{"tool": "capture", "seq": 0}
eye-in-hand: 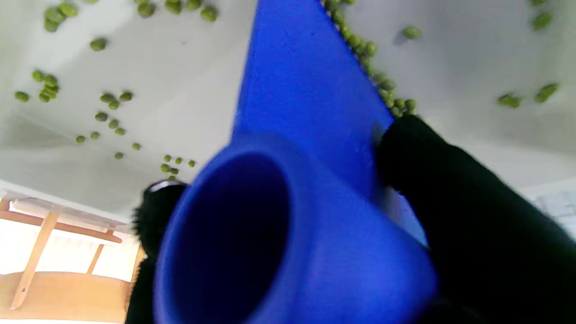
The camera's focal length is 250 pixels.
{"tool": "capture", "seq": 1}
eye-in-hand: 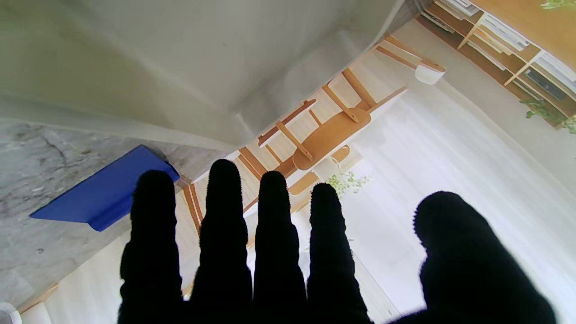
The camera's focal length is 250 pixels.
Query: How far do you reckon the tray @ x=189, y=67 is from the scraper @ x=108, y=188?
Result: 16.6 cm.
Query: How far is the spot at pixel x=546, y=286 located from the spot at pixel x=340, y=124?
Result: 42.2 cm.
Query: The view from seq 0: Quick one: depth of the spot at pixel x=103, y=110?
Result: 14.7 cm.
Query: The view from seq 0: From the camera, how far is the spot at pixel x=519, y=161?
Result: 16.8 cm.
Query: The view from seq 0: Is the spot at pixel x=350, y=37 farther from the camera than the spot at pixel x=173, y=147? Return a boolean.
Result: False
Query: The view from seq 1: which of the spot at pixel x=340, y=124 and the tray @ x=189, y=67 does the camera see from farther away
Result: The spot at pixel x=340, y=124.
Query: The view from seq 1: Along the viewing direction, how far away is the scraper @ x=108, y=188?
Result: 25.4 cm.
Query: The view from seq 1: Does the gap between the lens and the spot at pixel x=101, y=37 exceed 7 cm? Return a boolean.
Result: True
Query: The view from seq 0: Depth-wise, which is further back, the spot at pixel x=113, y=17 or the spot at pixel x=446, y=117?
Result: The spot at pixel x=446, y=117.
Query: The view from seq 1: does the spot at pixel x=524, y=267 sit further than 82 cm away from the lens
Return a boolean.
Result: False
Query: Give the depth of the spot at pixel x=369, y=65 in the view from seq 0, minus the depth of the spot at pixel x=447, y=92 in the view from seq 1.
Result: -36.5 cm.
